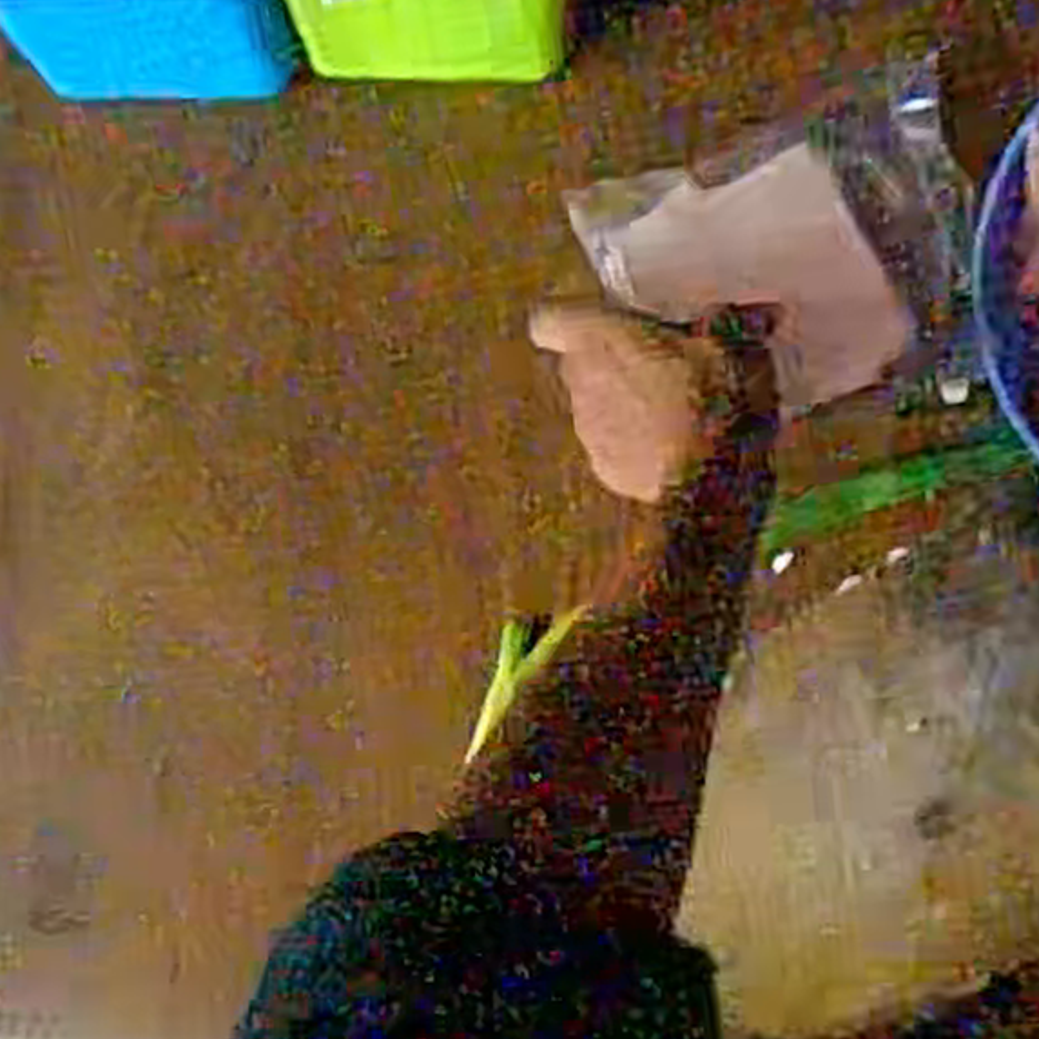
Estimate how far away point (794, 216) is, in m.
0.615
